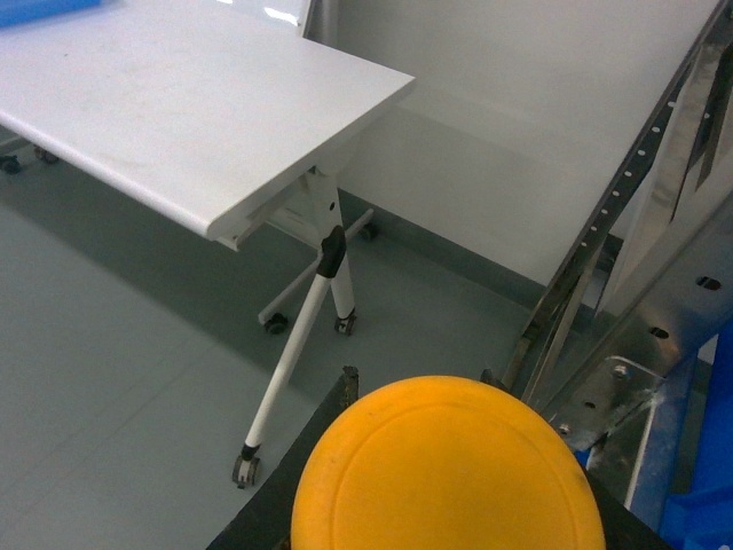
Q1. What's the distance to the spot at (400,400) from the camera position?
A1. 0.071 m.

Q2. Measured from the camera, is the spot at (507,350) farther than the spot at (477,457)? True or false?
A2. True.

Q3. Camera-wise, the spot at (507,472) or the spot at (562,265), which is closer?
A3. The spot at (507,472).

Q4. What's the camera's distance to the spot at (564,452)?
A4. 0.067 m.

Q5. Looking at this photo, what's the depth of the spot at (700,229)?
A5. 0.259 m.

Q6. How far is the spot at (507,350) to the spot at (700,229)?
A6. 1.101 m.

